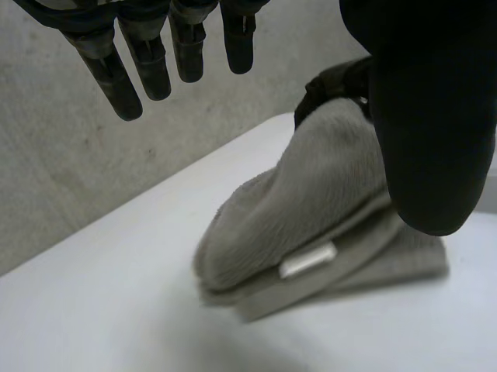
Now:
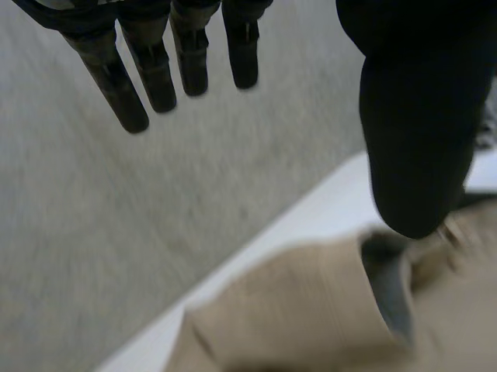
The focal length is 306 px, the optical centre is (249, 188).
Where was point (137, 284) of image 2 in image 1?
[7, 218]
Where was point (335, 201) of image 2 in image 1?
[249, 154]
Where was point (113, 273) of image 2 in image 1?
out of view
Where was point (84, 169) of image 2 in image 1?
out of view
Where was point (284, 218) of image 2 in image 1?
[195, 166]
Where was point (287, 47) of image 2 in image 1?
out of view
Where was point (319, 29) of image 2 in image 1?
out of view
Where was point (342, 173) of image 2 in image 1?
[262, 129]
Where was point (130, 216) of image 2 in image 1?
[2, 135]
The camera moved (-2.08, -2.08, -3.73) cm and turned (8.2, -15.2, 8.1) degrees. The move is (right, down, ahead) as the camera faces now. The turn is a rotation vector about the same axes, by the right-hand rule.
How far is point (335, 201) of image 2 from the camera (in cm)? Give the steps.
Match in image 1: (249, 154)
Lens distortion: small
Without the rotation = (249, 154) rotated by (-8.2, 15.2, -8.1) degrees = (330, 192)
Shift in y = 192 - 201 = -9 px, too small to triangulate
Depth by eye ≈ 70.4 cm
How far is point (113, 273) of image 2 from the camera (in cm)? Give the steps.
Match in image 1: out of view, so can't triangulate
Depth by eye ≈ 63.4 cm
